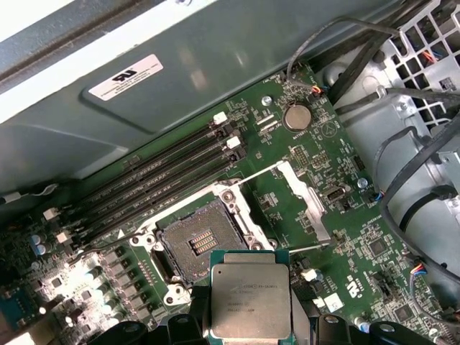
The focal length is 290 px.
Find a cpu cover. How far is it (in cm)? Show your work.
Location: (305, 200)
Opposite edges: (286, 162), (330, 239)
Span in pixels = √((330 − 286)² + (239 − 162)²) = 89 px
Actual span ≈ 7.2 cm
Distance from the camera = focal length × actual span / span in pixels = 290 × 7.2 / 89 = 23.5 cm
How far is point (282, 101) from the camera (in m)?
0.226
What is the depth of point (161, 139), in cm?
22.7
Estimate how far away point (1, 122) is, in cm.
8.1
